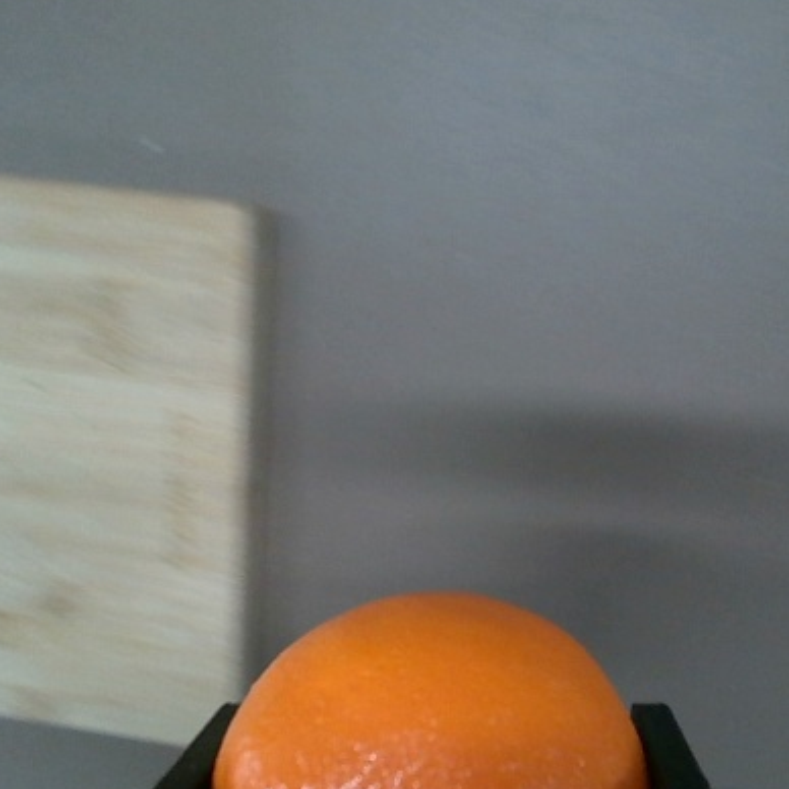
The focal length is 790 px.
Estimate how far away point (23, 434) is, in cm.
32.9
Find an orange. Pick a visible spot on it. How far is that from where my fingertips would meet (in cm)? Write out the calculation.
Where the fingertips would meet: pixel (445, 731), depth ≈ 16.4 cm
Orange: pixel (436, 755), depth ≈ 11.4 cm
Ahead = object depth − fingertip depth = 11.4 − 16.4 = -5.0 cm
Right of the fingertips ≈ 0.2 cm
Down from the fingertips ≈ -1.5 cm
Total distance = √(ahead² + right² + down²) = √((-5.0)² + 0.2² + (-1.5)²) = 5.2 cm
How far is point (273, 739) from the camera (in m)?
0.121
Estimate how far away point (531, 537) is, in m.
0.330
